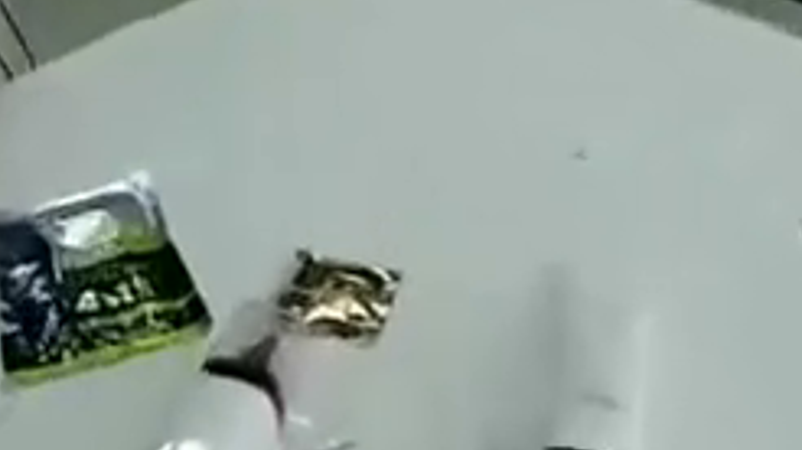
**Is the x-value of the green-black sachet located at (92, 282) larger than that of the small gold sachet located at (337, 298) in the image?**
No.

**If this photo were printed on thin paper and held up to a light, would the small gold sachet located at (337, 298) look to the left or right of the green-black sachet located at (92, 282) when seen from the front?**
Right.

